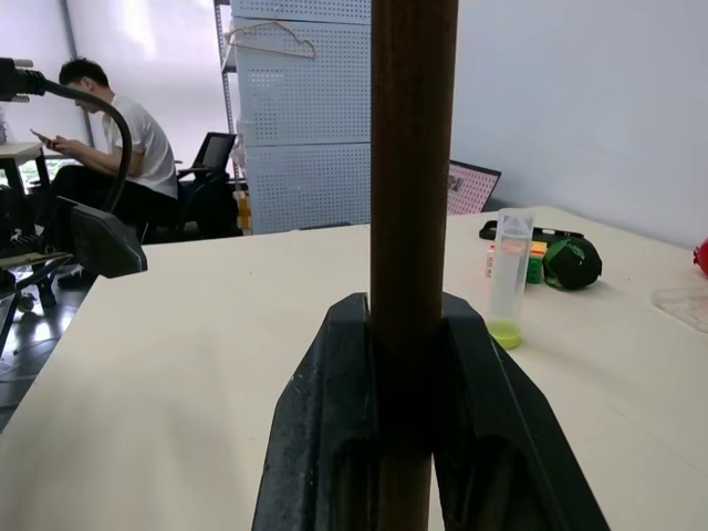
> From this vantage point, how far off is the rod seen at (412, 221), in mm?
68 mm
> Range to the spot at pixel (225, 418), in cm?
29.4 cm
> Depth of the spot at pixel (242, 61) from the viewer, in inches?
49.4 in
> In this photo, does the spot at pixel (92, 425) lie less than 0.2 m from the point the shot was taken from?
no
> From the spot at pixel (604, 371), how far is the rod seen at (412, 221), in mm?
346 mm
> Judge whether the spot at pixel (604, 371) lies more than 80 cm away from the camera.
no
